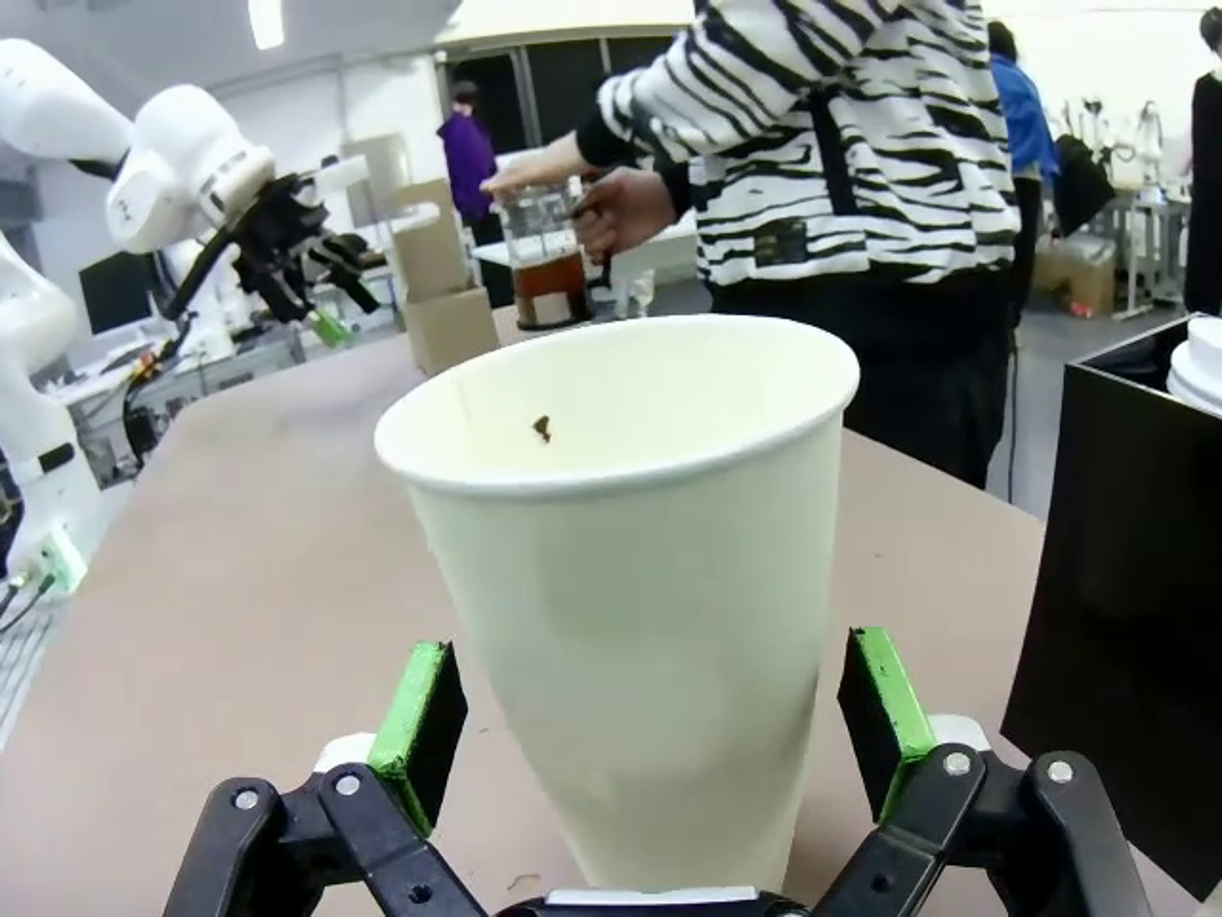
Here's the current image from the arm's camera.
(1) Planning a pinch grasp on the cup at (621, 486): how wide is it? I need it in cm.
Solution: 7.0 cm
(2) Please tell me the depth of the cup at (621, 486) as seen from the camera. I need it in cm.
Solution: 9.3 cm
